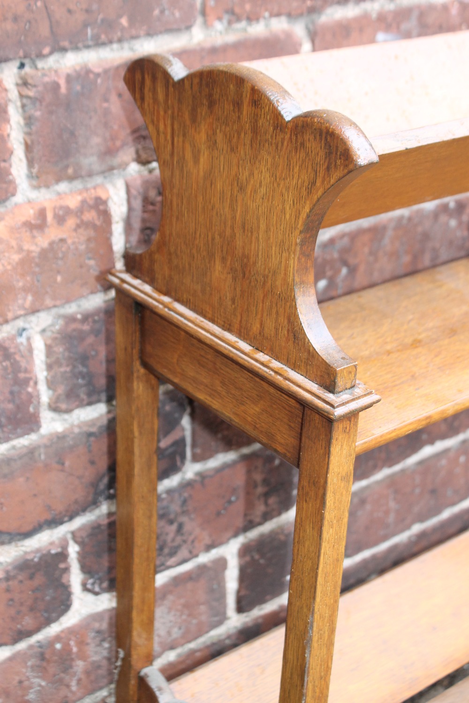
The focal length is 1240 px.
distance camera the red brick near <80, 123>
[A] 1.17 metres [B] 0.70 metres
[A]

